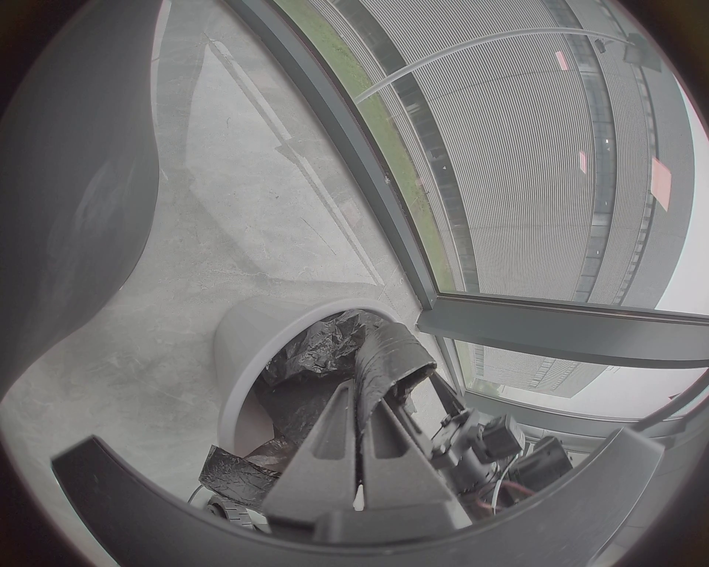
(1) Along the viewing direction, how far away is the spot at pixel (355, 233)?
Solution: It's roughly 47.9 centimetres from the lens.
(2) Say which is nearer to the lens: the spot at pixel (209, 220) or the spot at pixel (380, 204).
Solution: The spot at pixel (209, 220) is nearer.
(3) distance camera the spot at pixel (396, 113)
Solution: Close to 36.4 centimetres.
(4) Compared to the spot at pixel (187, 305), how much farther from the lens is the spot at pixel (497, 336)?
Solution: 29.2 centimetres farther.
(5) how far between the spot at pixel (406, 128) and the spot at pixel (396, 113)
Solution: Around 4.4 centimetres, point to point.
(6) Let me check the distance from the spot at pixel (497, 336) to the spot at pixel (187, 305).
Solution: Roughly 80.2 centimetres in a straight line.
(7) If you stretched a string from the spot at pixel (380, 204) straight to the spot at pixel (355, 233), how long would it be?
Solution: 10.9 centimetres
